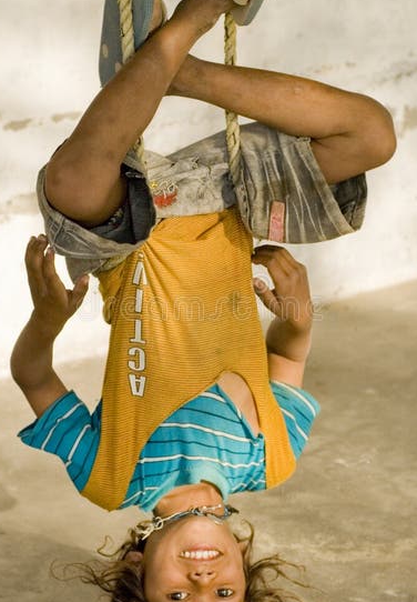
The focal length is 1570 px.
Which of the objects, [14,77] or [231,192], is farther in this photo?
[14,77]

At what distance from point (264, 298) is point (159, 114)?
4.98 feet

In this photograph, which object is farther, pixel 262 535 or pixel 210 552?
pixel 262 535

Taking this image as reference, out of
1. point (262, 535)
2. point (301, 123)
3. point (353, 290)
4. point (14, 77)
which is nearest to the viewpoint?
point (301, 123)

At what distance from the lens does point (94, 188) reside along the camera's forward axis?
2.46 metres

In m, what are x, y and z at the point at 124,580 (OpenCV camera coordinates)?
(-0.15, 0.49, 2.77)

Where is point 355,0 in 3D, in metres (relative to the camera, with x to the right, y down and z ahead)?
(0.43, -0.87, 4.55)

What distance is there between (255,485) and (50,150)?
154 cm

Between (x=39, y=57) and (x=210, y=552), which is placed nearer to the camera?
(x=210, y=552)

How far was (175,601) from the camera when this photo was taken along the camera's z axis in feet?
8.76

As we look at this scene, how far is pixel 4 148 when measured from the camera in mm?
4049

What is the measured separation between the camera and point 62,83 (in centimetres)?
410

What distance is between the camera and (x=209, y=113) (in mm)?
4331

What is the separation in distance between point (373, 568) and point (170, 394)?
2.52 feet

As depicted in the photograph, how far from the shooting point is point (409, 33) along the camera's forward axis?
4.67 metres

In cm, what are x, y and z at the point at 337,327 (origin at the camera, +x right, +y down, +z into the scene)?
(37, 7, 451)

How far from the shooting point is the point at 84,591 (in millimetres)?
3203

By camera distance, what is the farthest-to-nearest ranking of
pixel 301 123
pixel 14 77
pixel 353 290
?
pixel 353 290 → pixel 14 77 → pixel 301 123

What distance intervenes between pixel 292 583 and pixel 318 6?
1897mm

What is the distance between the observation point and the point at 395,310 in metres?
4.63

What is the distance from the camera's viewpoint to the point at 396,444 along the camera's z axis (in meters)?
3.79

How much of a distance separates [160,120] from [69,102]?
27 cm

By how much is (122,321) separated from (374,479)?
111 centimetres
